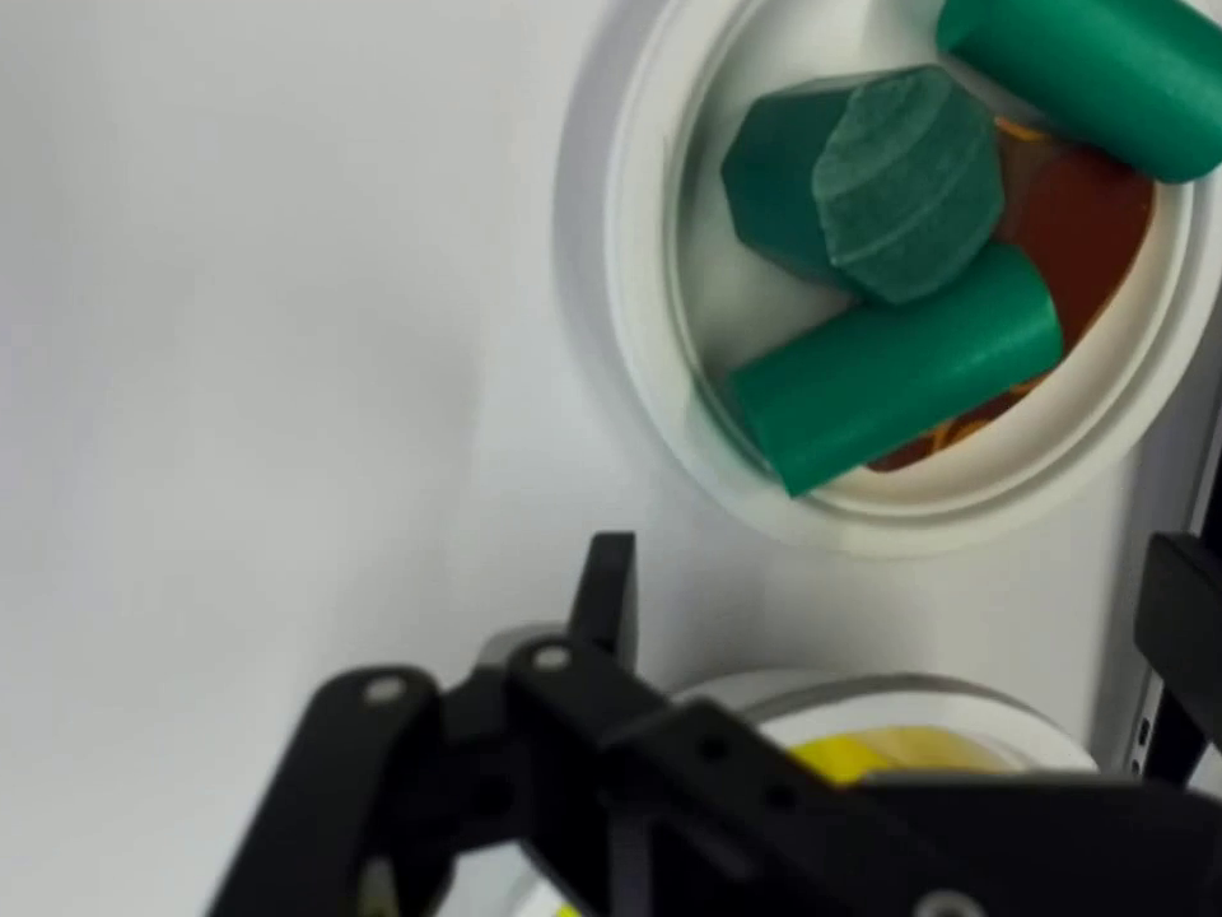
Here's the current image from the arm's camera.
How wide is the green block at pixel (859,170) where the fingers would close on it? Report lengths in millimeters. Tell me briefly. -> Width-wise, the green block at pixel (859,170) comes in at 50mm.
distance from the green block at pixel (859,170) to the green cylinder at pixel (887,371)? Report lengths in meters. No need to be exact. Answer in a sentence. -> A string stretched from the green block at pixel (859,170) to the green cylinder at pixel (887,371) would measure 0.04m.
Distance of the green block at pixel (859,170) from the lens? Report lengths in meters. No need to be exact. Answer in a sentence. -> The camera is separated from the green block at pixel (859,170) by 0.16m.
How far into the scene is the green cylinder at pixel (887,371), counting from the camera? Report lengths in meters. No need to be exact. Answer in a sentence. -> The camera is separated from the green cylinder at pixel (887,371) by 0.18m.
